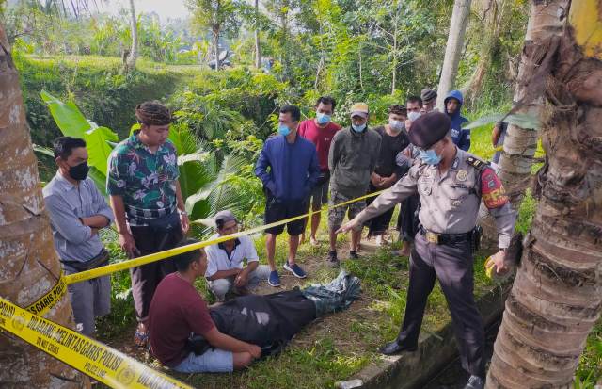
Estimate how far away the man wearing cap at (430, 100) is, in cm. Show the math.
Edge pixels: (428, 88), (428, 111)
Actual size ≈ 29.5 cm
Size in pixels = 111 - 88 = 23 px
Focal length ≈ 420 px
Depth = focal length · actual size / size in pixels = 420 · 29.5 / 23 = 538.7 cm
